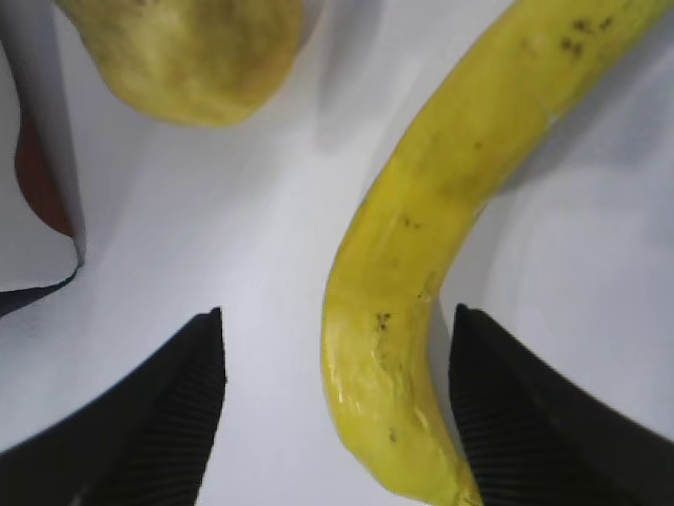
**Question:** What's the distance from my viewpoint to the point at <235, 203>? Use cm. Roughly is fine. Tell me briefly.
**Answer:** The z-distance from the camera to the point at <235, 203> is 20 centimetres.

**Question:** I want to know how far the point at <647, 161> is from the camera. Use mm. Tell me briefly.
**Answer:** The point at <647, 161> appears at a camera distance of 157 millimetres.

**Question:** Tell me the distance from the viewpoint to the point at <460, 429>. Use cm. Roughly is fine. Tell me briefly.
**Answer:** The range from the camera to the point at <460, 429> is 11 centimetres.

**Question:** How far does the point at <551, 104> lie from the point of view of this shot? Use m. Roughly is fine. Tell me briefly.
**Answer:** In this image, the depth of the point at <551, 104> is roughly 0.13 metres.

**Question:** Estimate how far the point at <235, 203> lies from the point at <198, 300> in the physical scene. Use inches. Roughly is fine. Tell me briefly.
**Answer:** From the point at <198, 300> to the point at <235, 203> it is 2 inches.

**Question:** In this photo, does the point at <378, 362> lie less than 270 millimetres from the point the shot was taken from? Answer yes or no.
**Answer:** Yes.

